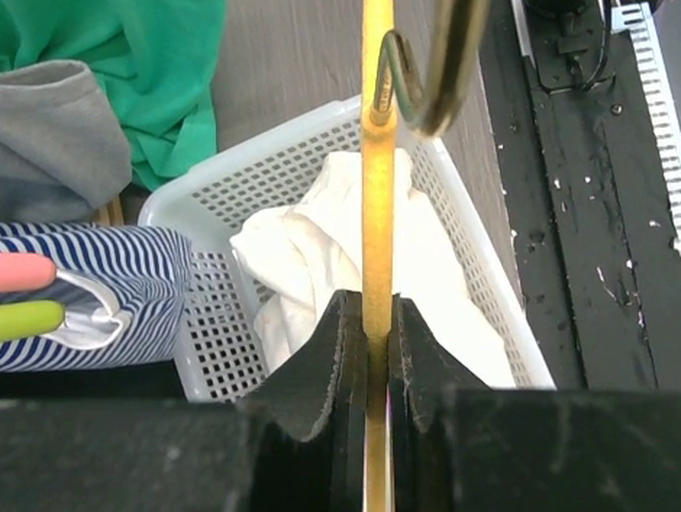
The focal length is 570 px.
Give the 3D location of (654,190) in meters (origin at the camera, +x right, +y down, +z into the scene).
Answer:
(0.288, -0.060, 0.497)

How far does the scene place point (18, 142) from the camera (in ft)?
1.23

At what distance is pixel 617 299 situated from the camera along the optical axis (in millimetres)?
497

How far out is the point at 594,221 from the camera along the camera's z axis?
50.9 cm

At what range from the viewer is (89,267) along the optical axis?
30.8 centimetres

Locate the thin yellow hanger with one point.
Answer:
(375, 176)

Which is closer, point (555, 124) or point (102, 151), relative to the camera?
point (102, 151)

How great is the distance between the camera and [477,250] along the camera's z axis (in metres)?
0.43

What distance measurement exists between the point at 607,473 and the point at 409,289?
0.42 m

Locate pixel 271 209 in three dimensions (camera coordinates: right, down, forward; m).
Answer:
(-0.064, -0.044, 0.546)

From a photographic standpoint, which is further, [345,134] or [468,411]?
[345,134]

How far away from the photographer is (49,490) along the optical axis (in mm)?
33

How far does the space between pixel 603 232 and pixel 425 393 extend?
0.48 m

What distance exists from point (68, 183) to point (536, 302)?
1.345ft

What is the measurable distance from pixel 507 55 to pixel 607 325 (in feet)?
0.92

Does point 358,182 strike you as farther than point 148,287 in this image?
Yes

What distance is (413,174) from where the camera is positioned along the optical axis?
500 mm

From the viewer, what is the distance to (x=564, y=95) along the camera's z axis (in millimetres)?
527
